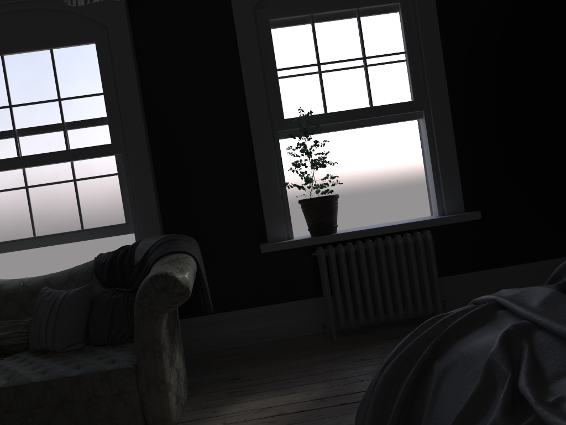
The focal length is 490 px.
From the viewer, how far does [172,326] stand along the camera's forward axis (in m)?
3.18

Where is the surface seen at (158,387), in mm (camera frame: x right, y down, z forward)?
(-731, 965, 2873)

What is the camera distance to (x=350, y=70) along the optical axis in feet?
14.8

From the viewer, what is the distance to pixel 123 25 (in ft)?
14.2

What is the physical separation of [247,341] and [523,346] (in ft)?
10.7

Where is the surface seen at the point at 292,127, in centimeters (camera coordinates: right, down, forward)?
(8, -86, 445)

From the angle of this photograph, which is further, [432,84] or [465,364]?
[432,84]

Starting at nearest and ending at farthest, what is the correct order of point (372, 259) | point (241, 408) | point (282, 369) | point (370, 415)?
point (370, 415)
point (241, 408)
point (282, 369)
point (372, 259)

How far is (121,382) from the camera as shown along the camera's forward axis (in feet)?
9.40

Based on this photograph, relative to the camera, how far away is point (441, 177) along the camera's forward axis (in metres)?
4.51

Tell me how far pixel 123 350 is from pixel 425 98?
132 inches

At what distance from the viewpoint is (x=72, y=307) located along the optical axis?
11.3ft

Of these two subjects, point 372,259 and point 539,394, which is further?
point 372,259

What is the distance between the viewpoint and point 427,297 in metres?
4.28

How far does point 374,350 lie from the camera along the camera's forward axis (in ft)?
12.6

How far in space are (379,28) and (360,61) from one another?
1.15ft

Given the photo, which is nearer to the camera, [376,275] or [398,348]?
[398,348]

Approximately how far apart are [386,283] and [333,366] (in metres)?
0.99

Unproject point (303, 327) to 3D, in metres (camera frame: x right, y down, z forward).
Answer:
(0.19, 0.98, 4.56)

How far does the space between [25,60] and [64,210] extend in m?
1.36

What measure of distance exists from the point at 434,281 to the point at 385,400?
2.50m

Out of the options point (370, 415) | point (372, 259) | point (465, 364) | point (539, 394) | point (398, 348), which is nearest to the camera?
point (539, 394)

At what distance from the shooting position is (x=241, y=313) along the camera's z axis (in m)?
4.55
